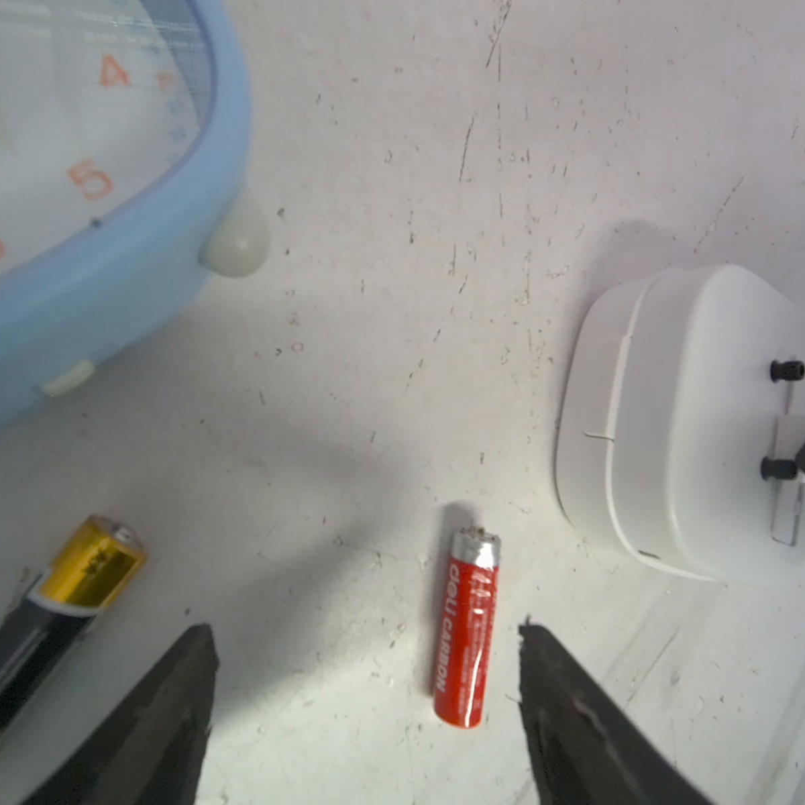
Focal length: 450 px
Which is at less depth: the red battery seen at x=467, y=627 or the blue clock seen at x=17, y=335?

the blue clock

The white alarm seen at x=679, y=433 is how far from the camera? Round it.

12 cm

width check, the red battery seen at x=467, y=627 vs 3.5 cm: is it wider
Return a boolean.

false

